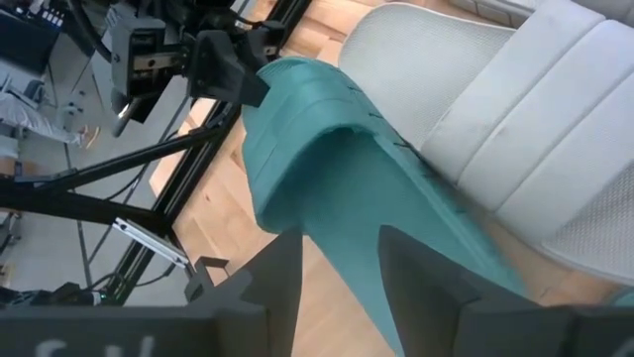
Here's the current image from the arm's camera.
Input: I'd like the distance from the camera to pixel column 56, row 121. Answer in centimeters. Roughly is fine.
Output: 400
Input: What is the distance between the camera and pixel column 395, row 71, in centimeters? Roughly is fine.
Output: 24
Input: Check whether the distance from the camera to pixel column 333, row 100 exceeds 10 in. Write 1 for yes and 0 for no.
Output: 0
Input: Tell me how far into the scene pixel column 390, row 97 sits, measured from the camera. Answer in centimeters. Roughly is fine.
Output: 23
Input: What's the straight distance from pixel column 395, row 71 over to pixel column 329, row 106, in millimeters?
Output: 72
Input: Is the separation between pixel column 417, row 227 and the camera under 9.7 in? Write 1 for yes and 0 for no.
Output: 1
